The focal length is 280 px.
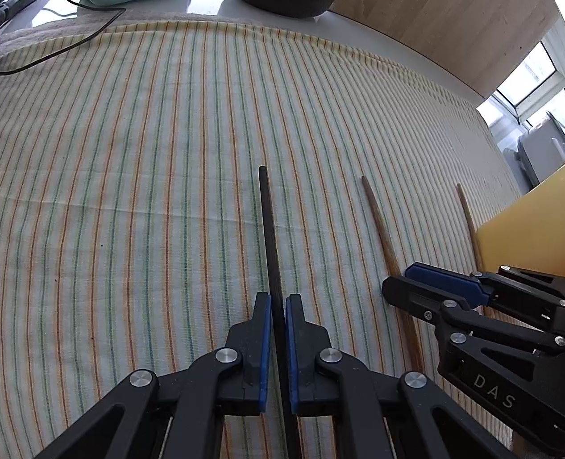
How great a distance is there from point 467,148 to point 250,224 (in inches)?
13.07

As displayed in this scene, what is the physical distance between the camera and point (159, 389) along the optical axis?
0.065 meters

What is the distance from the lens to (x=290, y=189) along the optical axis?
16.6cm

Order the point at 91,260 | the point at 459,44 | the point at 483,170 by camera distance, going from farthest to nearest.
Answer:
the point at 459,44, the point at 483,170, the point at 91,260

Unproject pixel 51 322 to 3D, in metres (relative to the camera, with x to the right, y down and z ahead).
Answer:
(-0.106, 0.043, 0.088)

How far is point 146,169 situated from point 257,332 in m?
0.105

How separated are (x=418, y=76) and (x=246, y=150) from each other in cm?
34.2

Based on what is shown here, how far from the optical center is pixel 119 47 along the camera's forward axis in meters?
0.163

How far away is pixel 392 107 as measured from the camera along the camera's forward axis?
0.850 feet

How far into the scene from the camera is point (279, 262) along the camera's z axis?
0.145m

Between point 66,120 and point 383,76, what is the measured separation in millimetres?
331

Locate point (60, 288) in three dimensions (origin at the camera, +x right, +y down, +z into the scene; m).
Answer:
(-0.104, 0.027, 0.096)

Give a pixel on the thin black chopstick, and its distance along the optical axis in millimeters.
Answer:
[268, 227], 147 millimeters

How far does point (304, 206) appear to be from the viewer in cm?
16.5

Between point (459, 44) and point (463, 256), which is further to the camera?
point (459, 44)

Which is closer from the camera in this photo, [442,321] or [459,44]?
[442,321]

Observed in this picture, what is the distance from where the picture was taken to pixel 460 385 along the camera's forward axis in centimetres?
8.2

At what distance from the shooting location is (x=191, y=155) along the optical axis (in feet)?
0.493
